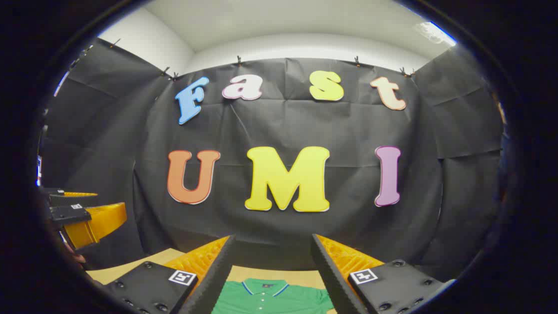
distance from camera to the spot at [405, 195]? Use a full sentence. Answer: The spot at [405, 195] lies at roughly 23.0 inches from the camera.
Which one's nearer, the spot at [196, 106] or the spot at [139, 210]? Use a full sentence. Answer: The spot at [196, 106] and the spot at [139, 210] differ in depth, and the closer of them is the spot at [139, 210].
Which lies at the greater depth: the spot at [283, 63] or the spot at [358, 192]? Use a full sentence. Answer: Comparing how far the spot at [283, 63] and the spot at [358, 192] are from the camera, the farther is the spot at [283, 63].
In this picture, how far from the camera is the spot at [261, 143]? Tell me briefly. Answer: The spot at [261, 143] is at a depth of 28.9 inches.
